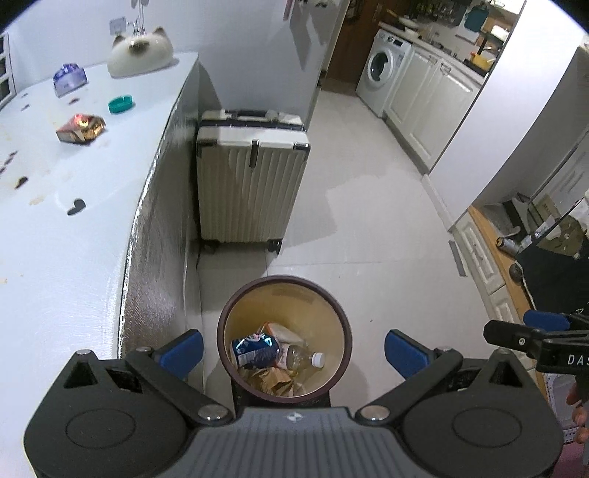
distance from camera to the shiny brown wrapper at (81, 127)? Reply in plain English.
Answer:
The image puts the shiny brown wrapper at (81, 127) at a depth of 29 centimeters.
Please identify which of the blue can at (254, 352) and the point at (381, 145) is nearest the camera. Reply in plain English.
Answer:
Weighing the blue can at (254, 352) against the point at (381, 145) for camera distance, the nearer is the blue can at (254, 352).
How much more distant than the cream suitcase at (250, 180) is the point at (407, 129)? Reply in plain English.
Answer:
The front-to-back separation from the cream suitcase at (250, 180) back to the point at (407, 129) is 102 centimeters.
